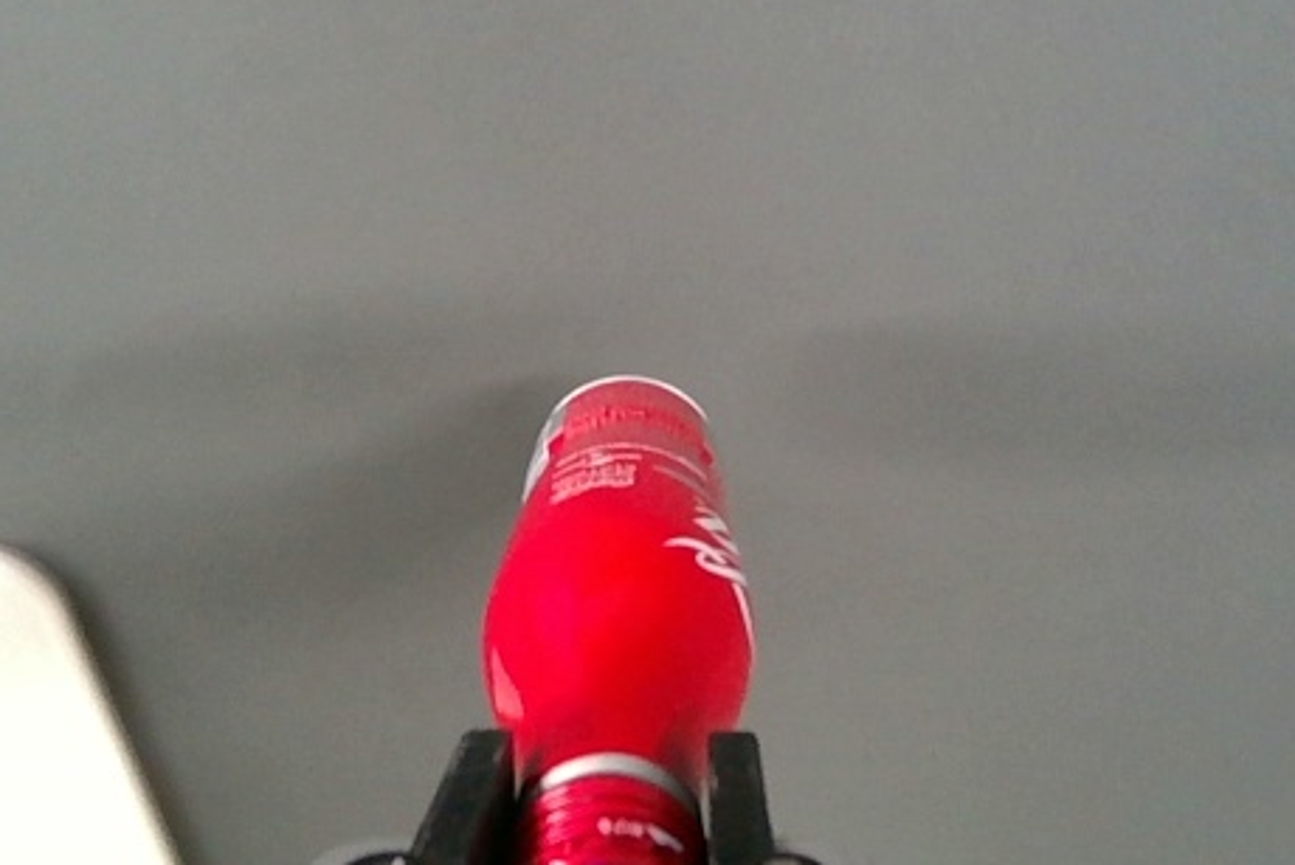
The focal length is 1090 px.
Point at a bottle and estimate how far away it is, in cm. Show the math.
Pixel: (615, 641)
Endpoints: (491, 702), (741, 702)
Size in the image = 741 - 491 = 250 px
Physical size ≈ 4.1 cm
Distance = focal length × physical size / size in the image = 1090 × 4.1 / 250 = 17.9 cm
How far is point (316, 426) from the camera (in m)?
0.400
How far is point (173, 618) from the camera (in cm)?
42.4
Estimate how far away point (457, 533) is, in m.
0.416
